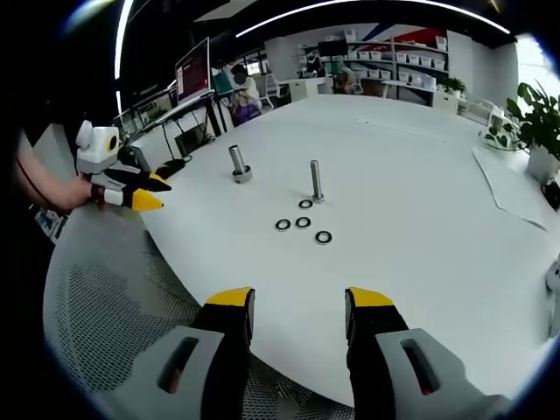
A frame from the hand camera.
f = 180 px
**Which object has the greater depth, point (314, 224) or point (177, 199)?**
Probably point (177, 199).

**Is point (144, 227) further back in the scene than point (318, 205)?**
yep

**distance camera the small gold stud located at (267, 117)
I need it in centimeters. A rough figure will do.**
There isn't a small gold stud in this view.

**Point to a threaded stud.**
(316, 182)

